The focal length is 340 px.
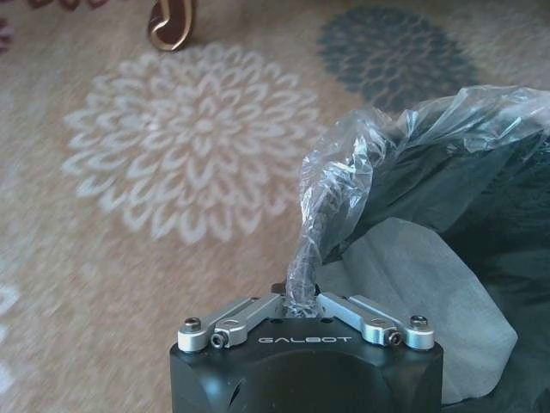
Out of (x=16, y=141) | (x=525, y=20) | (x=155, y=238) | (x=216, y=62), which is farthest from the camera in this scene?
(x=525, y=20)

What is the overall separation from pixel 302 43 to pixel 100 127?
0.451m

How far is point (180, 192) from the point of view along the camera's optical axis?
0.524m

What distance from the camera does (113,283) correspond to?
0.447m

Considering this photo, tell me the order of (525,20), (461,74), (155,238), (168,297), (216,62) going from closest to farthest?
1. (168,297)
2. (155,238)
3. (216,62)
4. (461,74)
5. (525,20)

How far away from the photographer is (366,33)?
2.568 ft

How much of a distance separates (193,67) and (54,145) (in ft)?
0.946

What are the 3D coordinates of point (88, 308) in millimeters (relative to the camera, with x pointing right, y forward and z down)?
(-240, 428, 123)

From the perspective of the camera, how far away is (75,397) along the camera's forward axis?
38.2 cm

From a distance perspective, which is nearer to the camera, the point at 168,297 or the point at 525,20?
the point at 168,297

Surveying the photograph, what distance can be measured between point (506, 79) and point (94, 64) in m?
0.882

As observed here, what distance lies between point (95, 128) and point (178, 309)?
33.8cm

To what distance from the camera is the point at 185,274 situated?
18.34 inches

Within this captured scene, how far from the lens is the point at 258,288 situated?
470 mm

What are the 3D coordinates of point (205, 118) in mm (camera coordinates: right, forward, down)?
(-126, 601, -166)

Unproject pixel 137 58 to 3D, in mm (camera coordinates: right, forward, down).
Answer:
(-268, 649, -295)

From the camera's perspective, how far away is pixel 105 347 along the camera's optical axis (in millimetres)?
410

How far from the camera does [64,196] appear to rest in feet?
1.626

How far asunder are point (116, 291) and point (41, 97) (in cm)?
38.0

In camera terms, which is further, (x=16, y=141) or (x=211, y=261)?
(x=16, y=141)

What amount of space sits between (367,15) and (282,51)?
0.274 meters

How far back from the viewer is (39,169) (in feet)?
1.677

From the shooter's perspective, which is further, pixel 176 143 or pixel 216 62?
pixel 216 62
